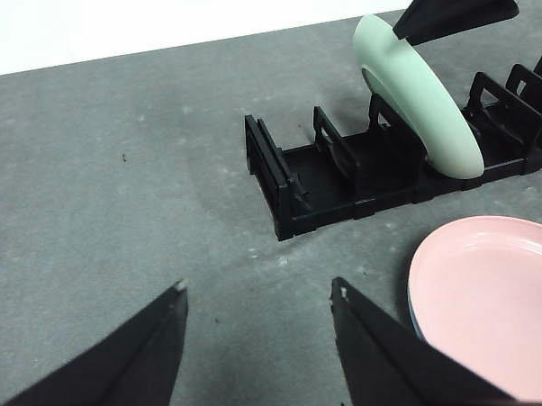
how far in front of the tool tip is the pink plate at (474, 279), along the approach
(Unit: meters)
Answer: 0.218 m
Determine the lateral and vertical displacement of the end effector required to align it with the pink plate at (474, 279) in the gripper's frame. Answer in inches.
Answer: right 7.6 in, down 5.2 in
